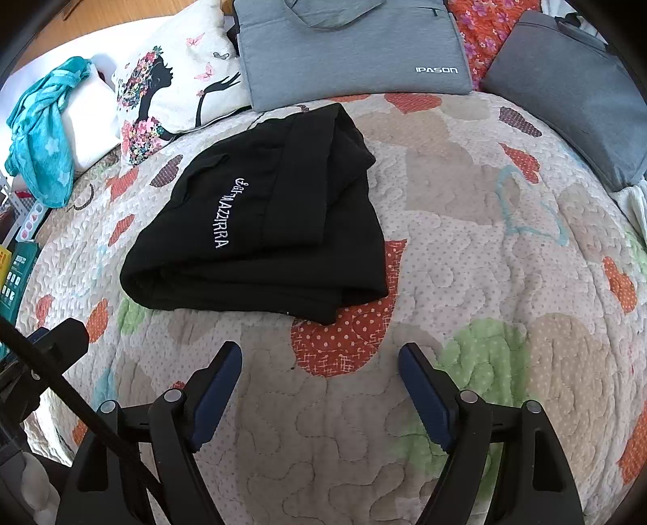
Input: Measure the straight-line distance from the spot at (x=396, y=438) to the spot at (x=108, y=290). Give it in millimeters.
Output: 322 mm
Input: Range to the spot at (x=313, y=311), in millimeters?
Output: 127 mm
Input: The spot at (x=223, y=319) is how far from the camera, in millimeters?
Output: 151 mm
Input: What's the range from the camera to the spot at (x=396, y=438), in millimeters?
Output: 95 mm
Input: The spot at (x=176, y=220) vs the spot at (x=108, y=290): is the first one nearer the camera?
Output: yes
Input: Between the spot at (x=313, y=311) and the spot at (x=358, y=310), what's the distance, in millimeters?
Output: 27 mm
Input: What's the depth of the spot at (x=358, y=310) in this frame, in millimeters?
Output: 138 mm
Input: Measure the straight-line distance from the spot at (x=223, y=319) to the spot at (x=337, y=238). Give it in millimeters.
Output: 89 mm
